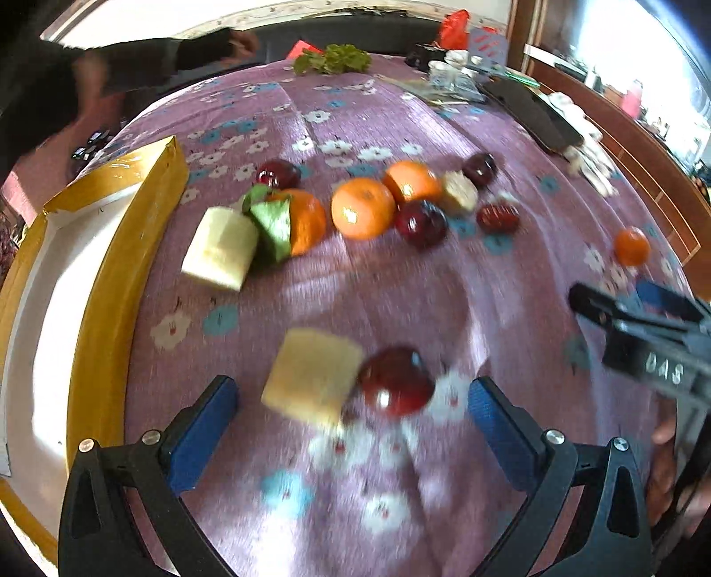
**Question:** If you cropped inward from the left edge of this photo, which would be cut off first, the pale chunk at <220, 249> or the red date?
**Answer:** the pale chunk

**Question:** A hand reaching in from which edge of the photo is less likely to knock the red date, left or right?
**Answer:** left

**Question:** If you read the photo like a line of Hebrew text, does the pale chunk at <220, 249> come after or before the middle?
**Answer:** after

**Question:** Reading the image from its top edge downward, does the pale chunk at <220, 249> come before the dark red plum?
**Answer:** yes

